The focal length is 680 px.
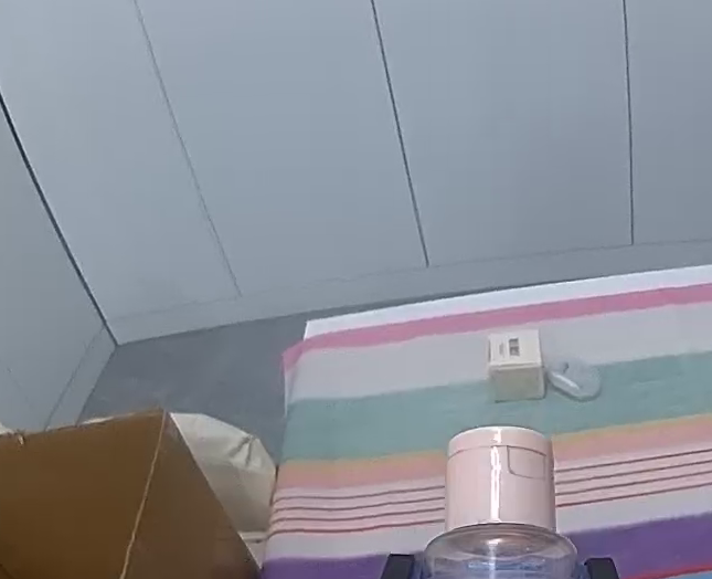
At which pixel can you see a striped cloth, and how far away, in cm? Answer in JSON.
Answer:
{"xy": [587, 466], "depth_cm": 54.8}

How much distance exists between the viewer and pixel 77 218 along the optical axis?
1.617 meters

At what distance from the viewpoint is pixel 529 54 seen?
1255 millimetres

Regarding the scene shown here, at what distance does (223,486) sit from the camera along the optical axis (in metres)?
0.614

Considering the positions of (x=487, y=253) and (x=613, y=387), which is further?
(x=487, y=253)

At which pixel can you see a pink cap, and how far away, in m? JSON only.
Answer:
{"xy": [500, 475], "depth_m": 0.113}

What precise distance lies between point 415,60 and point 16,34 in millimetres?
911

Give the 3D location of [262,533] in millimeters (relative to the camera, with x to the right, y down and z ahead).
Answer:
(-96, 227, 617)

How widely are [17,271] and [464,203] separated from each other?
105.0 centimetres

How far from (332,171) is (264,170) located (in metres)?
0.153

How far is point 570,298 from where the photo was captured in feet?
2.441

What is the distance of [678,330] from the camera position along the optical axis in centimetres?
65.6

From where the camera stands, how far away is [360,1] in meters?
1.244

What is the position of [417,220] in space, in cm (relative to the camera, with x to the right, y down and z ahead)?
(13.4, -15.4, 150.8)

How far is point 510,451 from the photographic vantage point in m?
0.115

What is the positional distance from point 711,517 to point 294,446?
15.56 inches

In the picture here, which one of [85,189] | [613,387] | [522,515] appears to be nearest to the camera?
[522,515]

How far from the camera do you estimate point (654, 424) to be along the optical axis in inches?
22.20
